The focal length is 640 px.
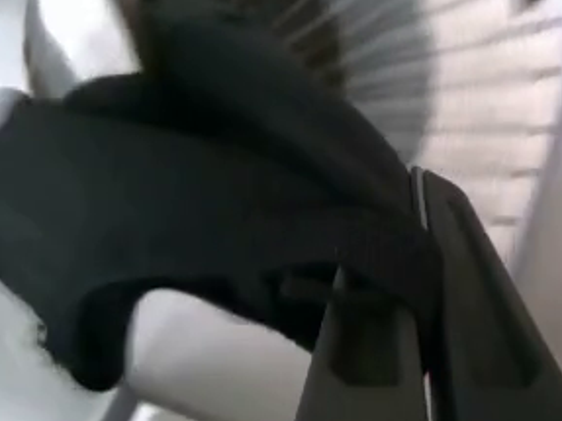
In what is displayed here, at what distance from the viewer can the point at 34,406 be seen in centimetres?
78.1

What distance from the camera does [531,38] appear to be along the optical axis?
503 mm

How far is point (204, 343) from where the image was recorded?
876 mm

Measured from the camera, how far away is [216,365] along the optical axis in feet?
2.899

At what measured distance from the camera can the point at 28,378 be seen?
780mm

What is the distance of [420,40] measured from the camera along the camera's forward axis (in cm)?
63.0

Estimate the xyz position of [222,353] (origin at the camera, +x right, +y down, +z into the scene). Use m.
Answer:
(-0.077, 0.195, 0.886)

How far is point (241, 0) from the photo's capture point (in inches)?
30.86

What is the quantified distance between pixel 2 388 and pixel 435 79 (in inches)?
23.42

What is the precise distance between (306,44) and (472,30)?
26.2 cm

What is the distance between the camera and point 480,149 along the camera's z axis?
1.779ft

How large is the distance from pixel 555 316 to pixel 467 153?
61.1 cm

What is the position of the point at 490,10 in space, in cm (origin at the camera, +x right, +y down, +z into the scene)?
(18.2, -17.4, 53.3)

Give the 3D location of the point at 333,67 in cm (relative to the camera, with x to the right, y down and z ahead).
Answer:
(6.6, -17.3, 76.6)

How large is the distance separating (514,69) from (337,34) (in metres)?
0.278

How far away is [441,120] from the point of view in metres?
0.601
